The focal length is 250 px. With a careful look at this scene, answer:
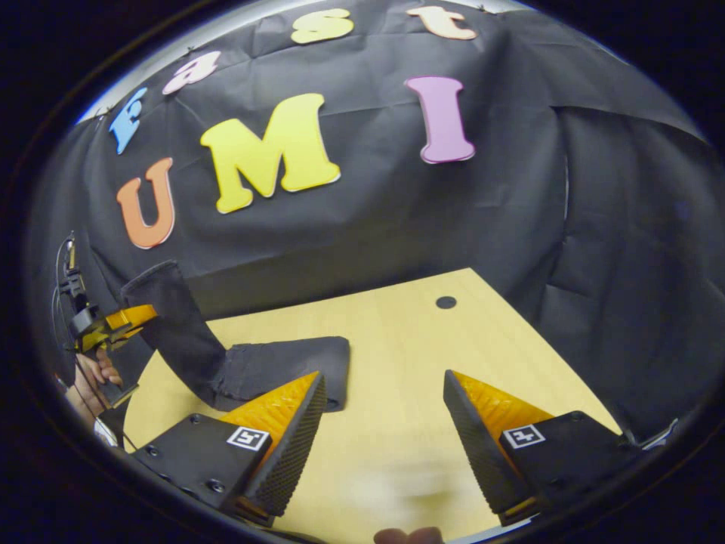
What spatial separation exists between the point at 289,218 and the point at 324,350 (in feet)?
1.300

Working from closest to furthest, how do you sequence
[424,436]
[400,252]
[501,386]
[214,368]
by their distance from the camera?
[424,436], [501,386], [214,368], [400,252]

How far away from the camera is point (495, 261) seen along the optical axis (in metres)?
0.749

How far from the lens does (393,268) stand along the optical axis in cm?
74.3

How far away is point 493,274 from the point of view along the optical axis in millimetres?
766

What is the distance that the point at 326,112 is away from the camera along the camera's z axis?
19.96 inches

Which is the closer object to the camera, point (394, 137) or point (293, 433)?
point (293, 433)

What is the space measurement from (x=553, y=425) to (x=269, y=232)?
70.0 centimetres

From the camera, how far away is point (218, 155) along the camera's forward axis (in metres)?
0.531

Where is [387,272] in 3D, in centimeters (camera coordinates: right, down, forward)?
(7.8, 0.1, 74.6)

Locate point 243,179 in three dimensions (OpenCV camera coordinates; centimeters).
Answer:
(-33.7, -29.2, 57.3)

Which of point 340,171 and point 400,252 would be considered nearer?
point 340,171

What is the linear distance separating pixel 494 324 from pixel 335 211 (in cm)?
51.2

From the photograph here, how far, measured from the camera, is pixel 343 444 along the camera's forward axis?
304 millimetres

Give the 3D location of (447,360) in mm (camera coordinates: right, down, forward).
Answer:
(167, 200, 433)

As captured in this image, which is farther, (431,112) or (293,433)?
(431,112)

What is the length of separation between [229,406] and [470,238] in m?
0.850

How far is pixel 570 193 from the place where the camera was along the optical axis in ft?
1.937

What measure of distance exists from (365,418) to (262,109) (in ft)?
2.835

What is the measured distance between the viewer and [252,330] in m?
0.662

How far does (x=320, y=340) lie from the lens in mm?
529

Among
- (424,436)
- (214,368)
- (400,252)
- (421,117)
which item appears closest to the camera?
(424,436)

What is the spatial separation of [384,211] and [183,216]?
61.8cm
